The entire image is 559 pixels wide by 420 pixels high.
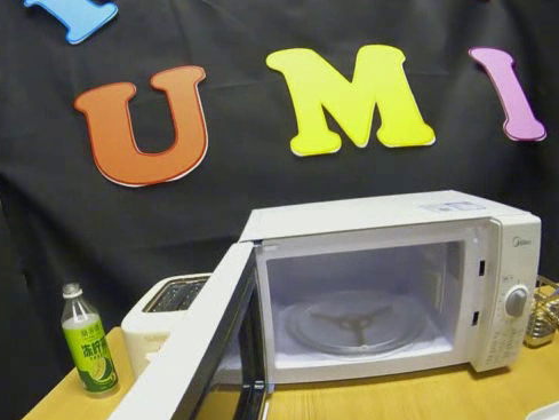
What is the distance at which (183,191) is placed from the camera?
0.74 m

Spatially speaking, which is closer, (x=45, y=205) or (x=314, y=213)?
(x=314, y=213)

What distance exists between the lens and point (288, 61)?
2.484 feet

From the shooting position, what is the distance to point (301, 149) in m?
0.77

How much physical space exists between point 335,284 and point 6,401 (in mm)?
783

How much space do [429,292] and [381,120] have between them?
429 millimetres

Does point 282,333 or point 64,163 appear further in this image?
point 64,163

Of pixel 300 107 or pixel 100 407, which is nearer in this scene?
pixel 100 407

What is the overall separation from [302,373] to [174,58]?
0.73 m

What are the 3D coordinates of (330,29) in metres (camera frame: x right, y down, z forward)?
(0.158, -0.477, 0.761)

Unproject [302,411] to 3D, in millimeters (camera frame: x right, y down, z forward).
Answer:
(46, 272, 390)

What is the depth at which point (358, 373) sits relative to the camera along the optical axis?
17.33 inches

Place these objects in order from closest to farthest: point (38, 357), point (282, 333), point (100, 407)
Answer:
1. point (100, 407)
2. point (282, 333)
3. point (38, 357)

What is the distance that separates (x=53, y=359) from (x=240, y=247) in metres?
0.69

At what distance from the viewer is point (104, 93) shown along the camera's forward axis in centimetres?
71.0

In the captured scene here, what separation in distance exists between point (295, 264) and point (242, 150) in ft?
1.35

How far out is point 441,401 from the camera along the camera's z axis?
0.38 m

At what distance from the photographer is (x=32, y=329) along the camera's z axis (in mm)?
662

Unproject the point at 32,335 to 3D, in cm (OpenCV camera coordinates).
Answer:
(-56.6, 32.4, 65.8)

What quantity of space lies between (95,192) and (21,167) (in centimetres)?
19.9

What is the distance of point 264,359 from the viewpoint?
1.367ft

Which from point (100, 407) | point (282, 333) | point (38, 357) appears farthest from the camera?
point (38, 357)

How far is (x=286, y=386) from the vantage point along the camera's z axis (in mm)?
449
